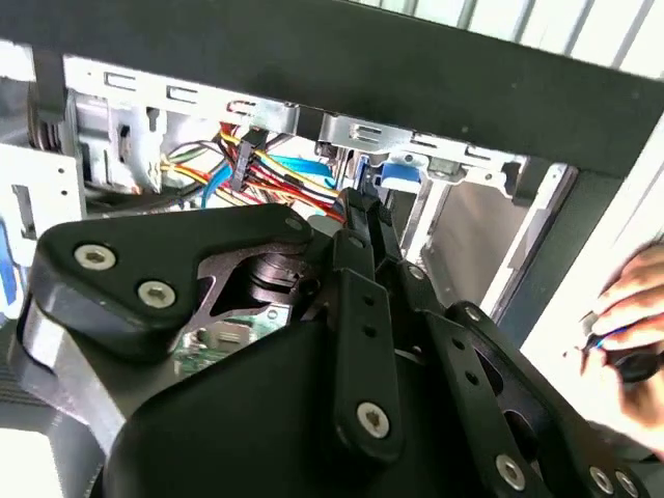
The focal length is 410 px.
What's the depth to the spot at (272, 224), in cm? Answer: approx. 11.1 cm
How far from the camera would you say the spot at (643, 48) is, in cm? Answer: approx. 29.7 cm
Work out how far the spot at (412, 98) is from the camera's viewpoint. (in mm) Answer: approx. 148 mm
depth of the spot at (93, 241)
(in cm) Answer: approx. 7.4 cm
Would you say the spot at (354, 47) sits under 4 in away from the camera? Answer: nope
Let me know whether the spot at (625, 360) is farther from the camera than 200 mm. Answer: yep
